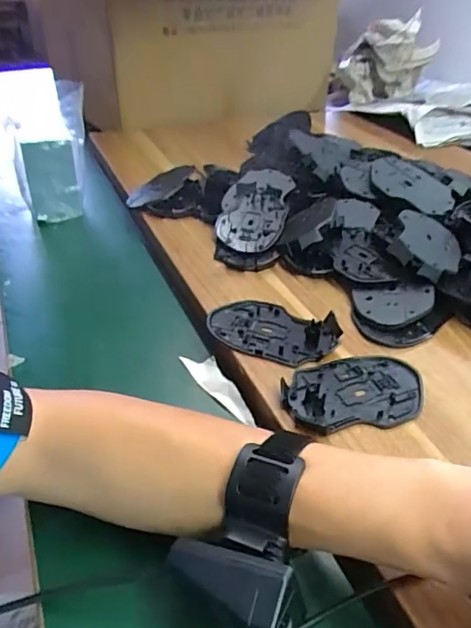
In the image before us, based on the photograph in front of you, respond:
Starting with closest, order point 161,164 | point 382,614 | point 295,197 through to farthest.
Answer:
point 382,614 → point 295,197 → point 161,164

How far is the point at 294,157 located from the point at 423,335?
1.176 ft

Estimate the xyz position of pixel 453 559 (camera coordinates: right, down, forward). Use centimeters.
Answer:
(9.6, 10.8, 22.3)

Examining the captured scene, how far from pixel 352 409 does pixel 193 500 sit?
0.156 meters

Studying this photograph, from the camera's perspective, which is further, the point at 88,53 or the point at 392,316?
the point at 88,53

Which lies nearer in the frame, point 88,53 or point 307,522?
point 307,522

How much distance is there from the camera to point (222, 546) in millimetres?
259

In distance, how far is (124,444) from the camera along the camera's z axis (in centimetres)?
29.8

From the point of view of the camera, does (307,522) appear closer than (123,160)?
Yes

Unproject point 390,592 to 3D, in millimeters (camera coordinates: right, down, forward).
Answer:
(86, 155, 281)

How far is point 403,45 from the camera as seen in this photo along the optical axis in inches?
39.81

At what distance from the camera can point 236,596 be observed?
23.6 cm

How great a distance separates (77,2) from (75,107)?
478 millimetres

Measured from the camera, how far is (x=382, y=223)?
0.574 m

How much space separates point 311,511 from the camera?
250 mm

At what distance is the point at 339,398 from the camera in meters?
0.391

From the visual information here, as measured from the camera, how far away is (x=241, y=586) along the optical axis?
0.239 metres

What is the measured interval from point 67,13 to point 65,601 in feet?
3.409

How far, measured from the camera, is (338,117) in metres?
1.001

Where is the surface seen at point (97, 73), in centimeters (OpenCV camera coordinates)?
(-27.8, -48.6, 103.6)

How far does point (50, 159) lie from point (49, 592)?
0.504 metres

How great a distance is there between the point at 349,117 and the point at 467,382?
714 millimetres

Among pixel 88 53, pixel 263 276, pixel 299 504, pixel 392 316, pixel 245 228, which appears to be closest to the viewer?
pixel 299 504
